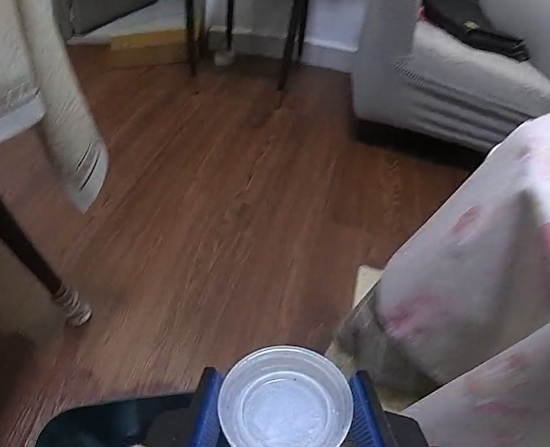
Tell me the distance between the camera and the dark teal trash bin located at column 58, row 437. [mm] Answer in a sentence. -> The range from the camera to the dark teal trash bin located at column 58, row 437 is 299 mm.
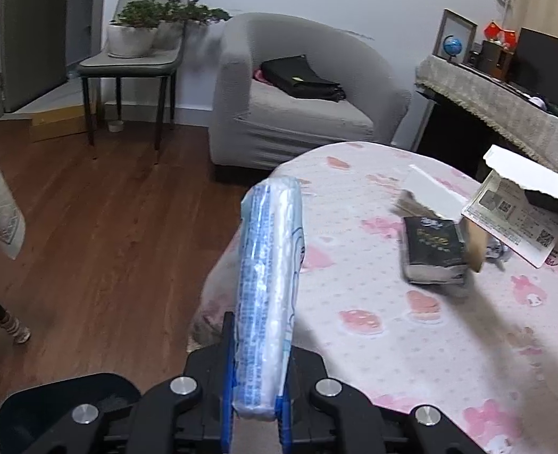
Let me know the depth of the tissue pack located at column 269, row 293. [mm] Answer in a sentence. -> The distance between the lens and the tissue pack located at column 269, row 293 is 89 mm.
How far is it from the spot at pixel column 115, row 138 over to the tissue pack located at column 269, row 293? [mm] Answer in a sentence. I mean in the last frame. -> Between the spot at pixel column 115, row 138 and the tissue pack located at column 269, row 293, the distance is 1628 mm.
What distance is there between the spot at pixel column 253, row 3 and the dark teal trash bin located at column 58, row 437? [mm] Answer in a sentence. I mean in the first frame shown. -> distance from the spot at pixel column 253, row 3 to the dark teal trash bin located at column 58, row 437 is roughly 1665 mm
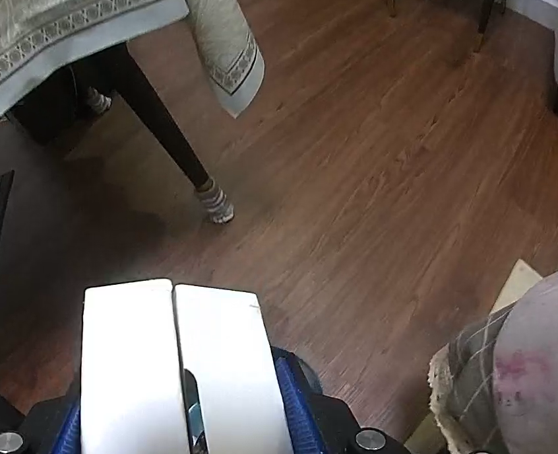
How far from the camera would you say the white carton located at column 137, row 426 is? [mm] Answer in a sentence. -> The white carton located at column 137, row 426 is at a depth of 79 mm.
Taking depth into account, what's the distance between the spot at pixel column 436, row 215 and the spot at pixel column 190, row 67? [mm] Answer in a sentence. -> The estimated distance from the spot at pixel column 190, row 67 to the spot at pixel column 436, row 215 is 762 mm.
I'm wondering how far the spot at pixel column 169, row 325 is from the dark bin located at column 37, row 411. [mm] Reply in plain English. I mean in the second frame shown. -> Straight-line distance, the dark bin located at column 37, row 411 to the spot at pixel column 169, row 325: 435 mm.
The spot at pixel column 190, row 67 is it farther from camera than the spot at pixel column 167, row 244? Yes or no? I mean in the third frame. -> yes
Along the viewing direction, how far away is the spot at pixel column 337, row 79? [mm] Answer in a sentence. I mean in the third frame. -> From the lens, the spot at pixel column 337, row 79 is about 964 mm away.
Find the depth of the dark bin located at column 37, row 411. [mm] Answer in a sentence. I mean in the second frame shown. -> The picture puts the dark bin located at column 37, row 411 at a depth of 312 mm.
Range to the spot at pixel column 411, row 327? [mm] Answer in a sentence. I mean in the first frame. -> The distance from the camera to the spot at pixel column 411, row 327 is 292 mm.
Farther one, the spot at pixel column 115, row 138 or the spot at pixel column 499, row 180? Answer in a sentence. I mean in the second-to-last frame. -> Of the spot at pixel column 115, row 138 and the spot at pixel column 499, row 180, the more remote from the camera is the spot at pixel column 115, row 138.
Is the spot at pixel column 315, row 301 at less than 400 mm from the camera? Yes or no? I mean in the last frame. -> no
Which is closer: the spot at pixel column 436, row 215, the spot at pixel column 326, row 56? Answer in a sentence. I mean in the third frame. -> Depth-wise, of the spot at pixel column 436, row 215 and the spot at pixel column 326, row 56, the nearer is the spot at pixel column 436, row 215.
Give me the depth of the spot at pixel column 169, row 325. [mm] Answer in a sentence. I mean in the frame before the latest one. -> The camera depth at the spot at pixel column 169, row 325 is 740 mm.
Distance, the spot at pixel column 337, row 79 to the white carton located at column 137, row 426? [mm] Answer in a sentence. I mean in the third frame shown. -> As the crow flies, the spot at pixel column 337, row 79 to the white carton located at column 137, row 426 is 994 mm.
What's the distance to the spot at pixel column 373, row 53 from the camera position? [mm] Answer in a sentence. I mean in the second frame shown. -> Along the camera's viewing axis, the spot at pixel column 373, row 53 is 1247 mm out.
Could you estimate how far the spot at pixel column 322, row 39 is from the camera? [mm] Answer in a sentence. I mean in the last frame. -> The spot at pixel column 322, row 39 has a depth from the camera of 1078 mm.
